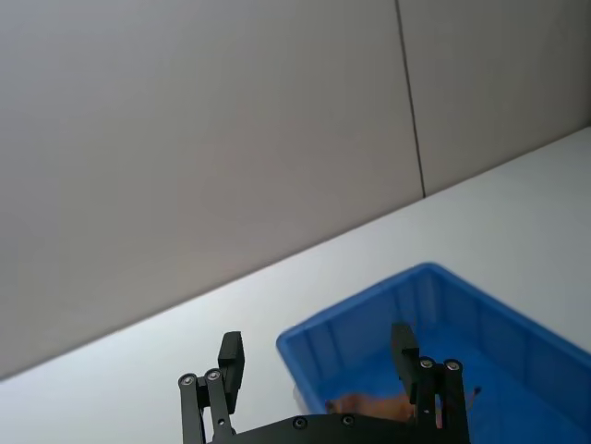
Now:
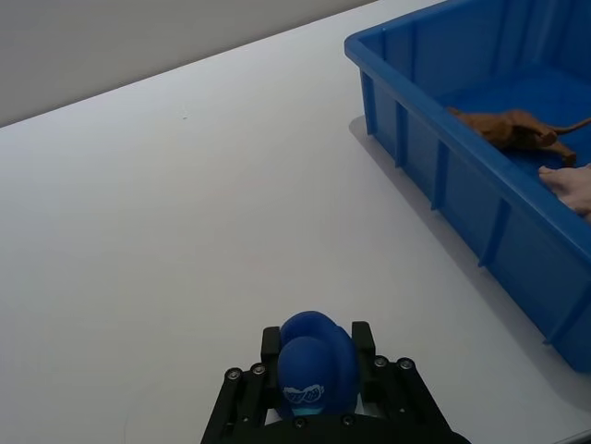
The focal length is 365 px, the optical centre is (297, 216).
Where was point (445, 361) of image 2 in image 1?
out of view
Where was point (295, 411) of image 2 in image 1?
out of view
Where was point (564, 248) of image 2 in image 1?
out of view
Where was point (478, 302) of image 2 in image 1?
out of view
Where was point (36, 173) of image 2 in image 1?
out of view
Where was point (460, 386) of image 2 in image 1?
out of view
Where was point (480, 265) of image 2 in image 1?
out of view
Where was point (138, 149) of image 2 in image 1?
[115, 430]
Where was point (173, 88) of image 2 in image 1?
[150, 350]
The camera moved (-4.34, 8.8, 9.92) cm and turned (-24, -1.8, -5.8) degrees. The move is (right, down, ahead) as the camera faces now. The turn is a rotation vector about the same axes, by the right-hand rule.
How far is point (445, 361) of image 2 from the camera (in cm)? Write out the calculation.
Same point in image 1: out of view, so can't triangulate
Depth by eye ≈ 16.1 cm
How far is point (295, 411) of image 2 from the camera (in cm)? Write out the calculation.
Same point in image 1: out of view, so can't triangulate
Depth by eye ≈ 14.0 cm
